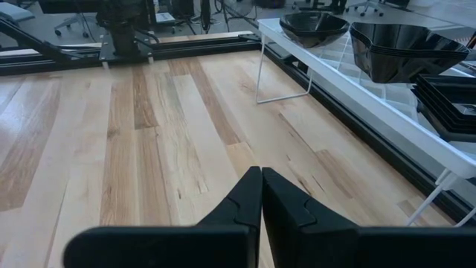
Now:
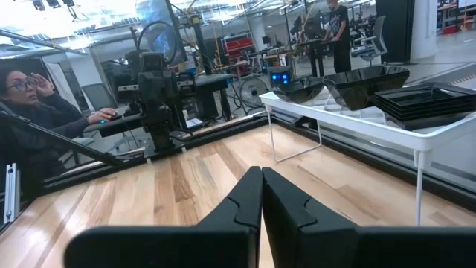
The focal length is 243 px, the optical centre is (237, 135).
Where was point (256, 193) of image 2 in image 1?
on the gripper
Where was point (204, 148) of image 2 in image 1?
[175, 63]
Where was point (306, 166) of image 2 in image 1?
[287, 116]
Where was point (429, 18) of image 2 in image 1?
out of view
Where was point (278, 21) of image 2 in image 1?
out of view
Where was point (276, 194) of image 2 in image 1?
on the gripper
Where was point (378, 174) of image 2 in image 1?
[359, 144]
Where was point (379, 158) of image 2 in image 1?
[366, 128]
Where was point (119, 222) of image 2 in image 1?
[62, 140]
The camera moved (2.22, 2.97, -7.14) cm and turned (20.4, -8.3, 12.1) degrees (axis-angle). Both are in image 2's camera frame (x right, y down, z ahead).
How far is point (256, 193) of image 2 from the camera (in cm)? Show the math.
Same point in image 1: it moves with the camera, so can't triangulate
Depth ≈ 7.8 cm
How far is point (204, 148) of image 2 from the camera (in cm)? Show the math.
Same point in image 1: (175, 63)
Lens distortion: small
With the camera's turn undone = (175, 63) rotated by (-20.4, 8.3, -12.1) degrees = (209, 162)
Disparity in y = 162 - 148 = 14 px
Pixels from centre = 162 - 135 = 27 px
Depth = (focal length × move down - pixels from centre × move ahead) / disparity = (243 × 2.97 - 27 × (-7.14)) / 14 = (721.71 - (-192.78)) / 14 = 914.49 / 14 = 65.3 cm
